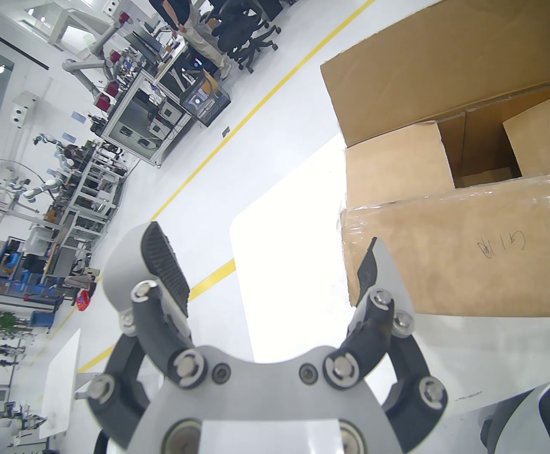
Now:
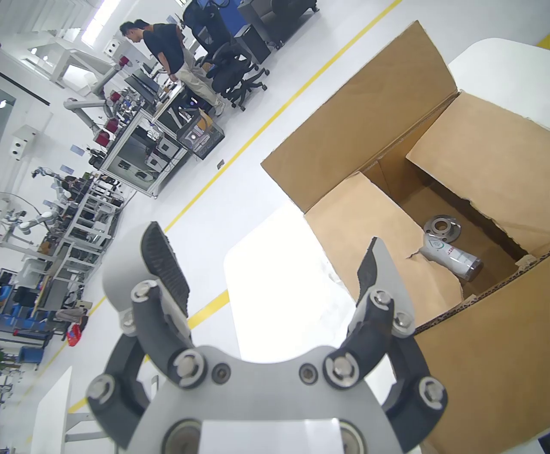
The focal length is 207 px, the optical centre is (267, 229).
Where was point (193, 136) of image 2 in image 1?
[197, 101]
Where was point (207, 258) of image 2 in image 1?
[211, 229]
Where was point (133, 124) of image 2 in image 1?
[134, 87]
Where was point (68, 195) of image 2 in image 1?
[70, 163]
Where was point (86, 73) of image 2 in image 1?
[85, 34]
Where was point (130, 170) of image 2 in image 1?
[132, 136]
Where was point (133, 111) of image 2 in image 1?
[134, 72]
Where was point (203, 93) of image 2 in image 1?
[208, 52]
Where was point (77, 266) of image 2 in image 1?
[84, 235]
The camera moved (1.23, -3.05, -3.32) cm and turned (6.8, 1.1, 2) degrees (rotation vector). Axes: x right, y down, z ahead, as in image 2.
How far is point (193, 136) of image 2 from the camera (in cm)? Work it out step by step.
In image 1: (197, 101)
Lens distortion: small
With the camera's turn undone = (197, 101) rotated by (-6.8, -1.1, -2) degrees = (193, 134)
Shift in y = 134 - 136 = -2 px, too small to triangulate
Depth ≈ 266.4 cm
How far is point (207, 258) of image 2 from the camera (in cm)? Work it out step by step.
In image 1: (211, 229)
Lens distortion: small
With the camera's turn undone = (211, 229) rotated by (-6.8, -1.1, -2) degrees = (207, 256)
Shift in y = 256 - 258 = -2 px, too small to triangulate
Depth ≈ 185.5 cm
